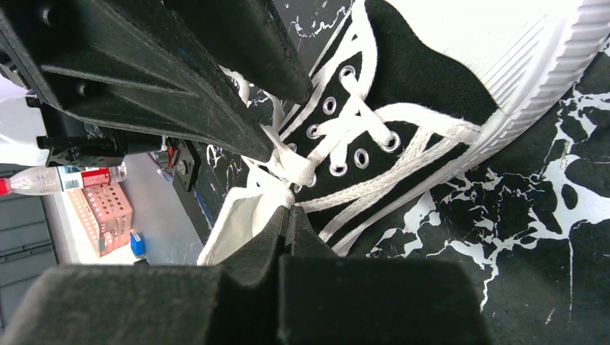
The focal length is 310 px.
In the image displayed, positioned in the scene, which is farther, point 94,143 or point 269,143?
point 94,143

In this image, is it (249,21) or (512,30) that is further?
(249,21)

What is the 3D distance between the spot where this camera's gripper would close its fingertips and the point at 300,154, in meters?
0.028

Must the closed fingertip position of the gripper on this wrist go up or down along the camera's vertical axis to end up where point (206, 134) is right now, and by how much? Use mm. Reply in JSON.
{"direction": "up", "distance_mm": 34}

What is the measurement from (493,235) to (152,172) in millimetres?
553

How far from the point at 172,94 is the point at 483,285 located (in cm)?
16.7

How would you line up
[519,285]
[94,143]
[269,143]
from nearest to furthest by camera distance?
[269,143] → [519,285] → [94,143]

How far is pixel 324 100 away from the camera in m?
0.148

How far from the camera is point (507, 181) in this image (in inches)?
5.46

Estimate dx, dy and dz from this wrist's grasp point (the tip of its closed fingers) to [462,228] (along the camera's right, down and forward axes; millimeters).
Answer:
(88, 10, 9)

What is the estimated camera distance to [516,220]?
13.9cm

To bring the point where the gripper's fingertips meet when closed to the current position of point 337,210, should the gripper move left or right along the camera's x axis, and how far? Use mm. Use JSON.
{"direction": "right", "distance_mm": 22}

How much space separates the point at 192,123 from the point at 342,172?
0.067 meters

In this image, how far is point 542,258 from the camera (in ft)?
0.439

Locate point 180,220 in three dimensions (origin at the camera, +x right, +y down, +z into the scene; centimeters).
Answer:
(-19.7, 7.1, 49.2)

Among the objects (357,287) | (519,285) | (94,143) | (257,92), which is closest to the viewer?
(357,287)

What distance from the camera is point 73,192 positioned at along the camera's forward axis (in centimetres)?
81.0

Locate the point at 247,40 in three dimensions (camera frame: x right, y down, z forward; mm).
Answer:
(-24, -56, 129)

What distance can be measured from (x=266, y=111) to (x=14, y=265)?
2.697m

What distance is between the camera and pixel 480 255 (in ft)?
0.504

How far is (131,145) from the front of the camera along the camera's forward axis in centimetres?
40.5

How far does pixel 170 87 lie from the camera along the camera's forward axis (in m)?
0.107

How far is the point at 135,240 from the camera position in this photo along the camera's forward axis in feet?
2.452

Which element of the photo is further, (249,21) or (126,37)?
(249,21)

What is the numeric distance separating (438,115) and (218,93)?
76 mm

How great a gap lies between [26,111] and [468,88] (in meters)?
0.406

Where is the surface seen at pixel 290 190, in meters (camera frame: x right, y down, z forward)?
(-0.007, 0.007, 0.150)
